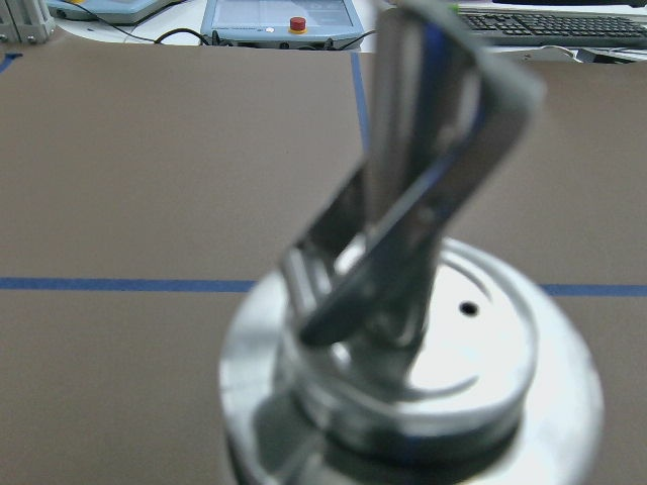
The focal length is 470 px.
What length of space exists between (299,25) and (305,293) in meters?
0.791

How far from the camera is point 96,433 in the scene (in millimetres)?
232

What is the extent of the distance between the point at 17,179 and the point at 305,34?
59.2 centimetres

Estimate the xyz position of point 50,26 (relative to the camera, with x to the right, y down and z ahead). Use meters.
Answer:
(-0.328, -0.256, 0.556)

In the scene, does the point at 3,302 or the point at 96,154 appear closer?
the point at 3,302

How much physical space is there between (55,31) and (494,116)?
0.623 m

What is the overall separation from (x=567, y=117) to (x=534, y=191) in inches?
6.39

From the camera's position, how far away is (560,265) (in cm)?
33.9

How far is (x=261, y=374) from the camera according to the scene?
7.46 inches

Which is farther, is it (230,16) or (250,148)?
(230,16)

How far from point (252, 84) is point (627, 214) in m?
0.390

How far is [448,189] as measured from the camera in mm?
124

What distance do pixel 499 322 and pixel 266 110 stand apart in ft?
1.222

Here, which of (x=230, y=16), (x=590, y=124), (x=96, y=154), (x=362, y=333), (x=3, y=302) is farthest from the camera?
(x=230, y=16)

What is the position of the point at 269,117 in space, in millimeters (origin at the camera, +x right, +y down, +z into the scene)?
(-56, -125, 472)

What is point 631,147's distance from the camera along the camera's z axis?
47.1 centimetres

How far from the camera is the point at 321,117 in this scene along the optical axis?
478mm

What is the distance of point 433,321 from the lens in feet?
0.557

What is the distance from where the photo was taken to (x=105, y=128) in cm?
43.8

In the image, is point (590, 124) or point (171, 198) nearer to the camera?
point (171, 198)

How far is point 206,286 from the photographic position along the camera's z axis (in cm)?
30.5

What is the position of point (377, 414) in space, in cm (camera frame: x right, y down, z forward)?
(1.7, 5.6, 15.1)

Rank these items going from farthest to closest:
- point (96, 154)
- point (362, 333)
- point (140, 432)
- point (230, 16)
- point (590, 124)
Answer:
point (230, 16)
point (590, 124)
point (96, 154)
point (140, 432)
point (362, 333)
